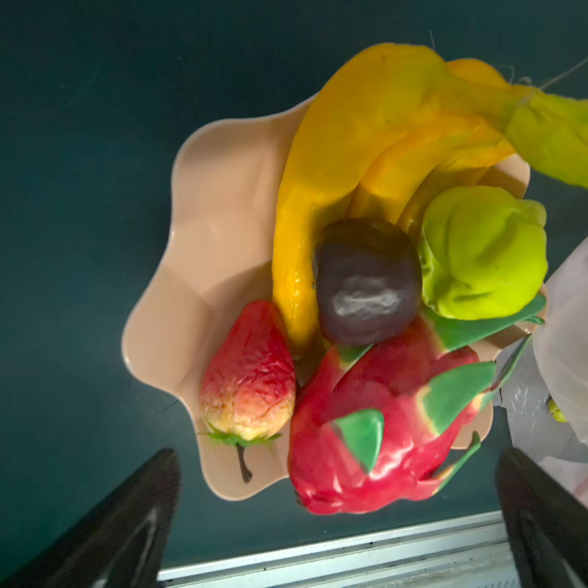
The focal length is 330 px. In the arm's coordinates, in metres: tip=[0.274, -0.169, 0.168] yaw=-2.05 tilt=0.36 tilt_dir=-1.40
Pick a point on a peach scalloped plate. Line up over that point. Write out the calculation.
Peach scalloped plate: at (218, 228)
Spot straight below the gripper: (288, 333)
Error right in the image ~ -0.034 m
Error up in the image ~ 0.057 m
Image right, in the arm's axes = (cos(yaw), sin(yaw)) = (cos(-2.05), sin(-2.05)) = (-0.461, -0.887)
Image up, in the arm's axes = (-sin(yaw), cos(yaw)) = (0.887, -0.461)
Move = error right * image right + error up * image up = -0.034 * (-0.461, -0.887) + 0.057 * (0.887, -0.461) = (0.066, 0.004) m
New position = tip + move = (0.274, -0.169) + (0.066, 0.004) = (0.340, -0.165) m
Distance to move = sqrt(0.066**2 + 0.004**2) = 0.066 m
Lined up before moving (within 0.02 m)? 0.066 >= 0.02, so no
